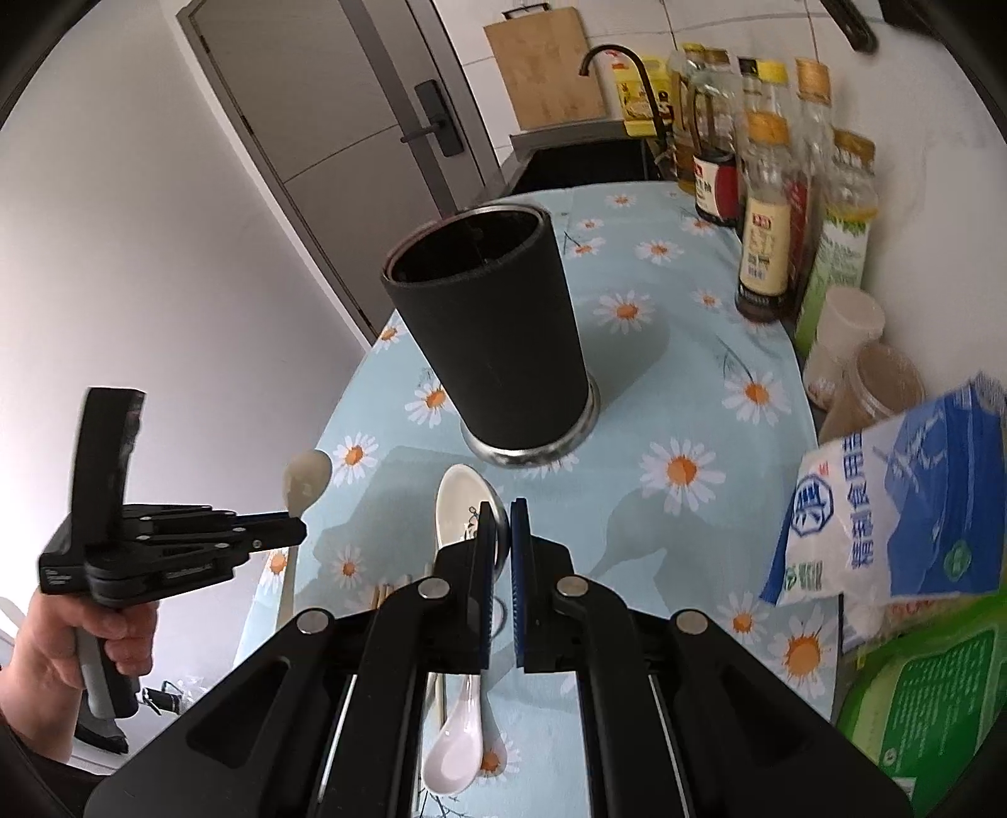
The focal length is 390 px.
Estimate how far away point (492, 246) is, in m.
0.255
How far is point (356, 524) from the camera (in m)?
0.309
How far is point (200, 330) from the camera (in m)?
1.059
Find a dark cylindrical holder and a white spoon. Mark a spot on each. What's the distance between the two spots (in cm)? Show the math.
Dark cylindrical holder: pixel (477, 285), depth ≈ 18.2 cm
White spoon: pixel (456, 739), depth ≈ 18.0 cm
Offset across the image ≈ 27.0 cm
Depth offset = 18.2 − 18.0 = 0.2 cm
Straight-line distance = √(offset across the image² + depth offset²) = √(27.0² + 0.2²) = 27.0 cm
